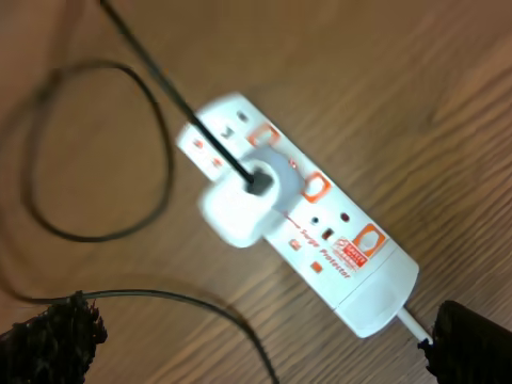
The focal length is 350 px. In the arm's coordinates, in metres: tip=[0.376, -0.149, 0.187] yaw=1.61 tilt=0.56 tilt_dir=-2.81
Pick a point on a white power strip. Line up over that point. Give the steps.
White power strip: pixel (340, 251)
Where the gripper would land: (308, 261)
Gap right in the picture ~ 0.023 m
Gap up in the picture ~ 0.008 m
Picture right, in the arm's axes = (cos(yaw), sin(yaw)) = (cos(1.61), sin(1.61)) = (-0.039, 0.999)
Picture up, in the arm's axes = (-sin(yaw), cos(yaw)) = (-0.999, -0.039)
Move = gap right * picture right + gap up * picture up = 0.023 * (-0.039, 0.999) + 0.008 * (-0.999, -0.039) = (-0.009, 0.023) m
Target = tip + move = (0.376, -0.149) + (-0.009, 0.023) = (0.367, -0.126) m
Length of the move = sqrt((-0.009)**2 + 0.023**2) = 0.025 m
Lined up before the move (within 0.02 m)? 0.025 >= 0.02, so no
